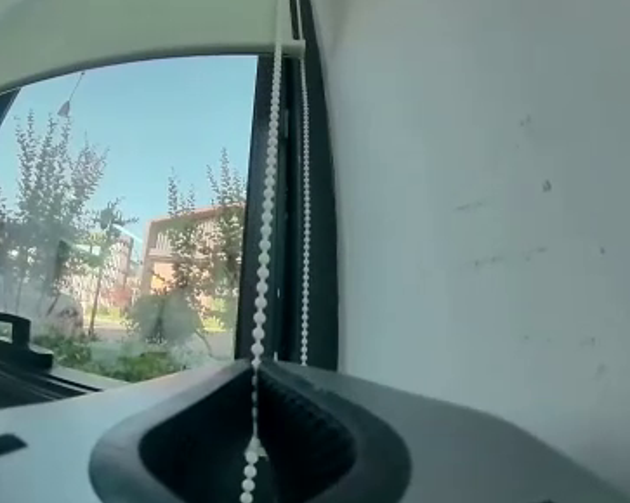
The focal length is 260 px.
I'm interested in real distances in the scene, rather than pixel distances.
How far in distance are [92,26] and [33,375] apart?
0.521 m

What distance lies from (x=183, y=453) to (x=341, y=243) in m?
0.192

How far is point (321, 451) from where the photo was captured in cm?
7.1

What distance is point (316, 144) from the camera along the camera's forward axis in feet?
0.826

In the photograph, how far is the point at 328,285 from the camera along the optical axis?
8.62 inches

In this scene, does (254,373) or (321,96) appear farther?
(321,96)

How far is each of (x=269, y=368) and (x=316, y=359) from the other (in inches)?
4.46

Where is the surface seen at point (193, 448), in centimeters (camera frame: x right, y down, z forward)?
(-3.4, 6.2, 6.5)

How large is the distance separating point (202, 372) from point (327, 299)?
5.41 inches

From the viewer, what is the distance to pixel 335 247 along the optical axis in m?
0.229

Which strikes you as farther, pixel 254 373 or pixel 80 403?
pixel 254 373

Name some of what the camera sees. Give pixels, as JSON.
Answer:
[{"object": "window", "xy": [120, 231]}, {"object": "bead chain", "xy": [266, 231]}]

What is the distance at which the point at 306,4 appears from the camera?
0.313 m

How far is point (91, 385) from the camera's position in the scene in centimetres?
21.7

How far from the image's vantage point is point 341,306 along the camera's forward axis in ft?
0.724

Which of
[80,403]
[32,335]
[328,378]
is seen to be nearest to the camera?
[80,403]

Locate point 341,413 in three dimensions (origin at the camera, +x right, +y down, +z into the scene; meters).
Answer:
(0.009, 0.047, 0.071)

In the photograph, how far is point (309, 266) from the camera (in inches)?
8.68
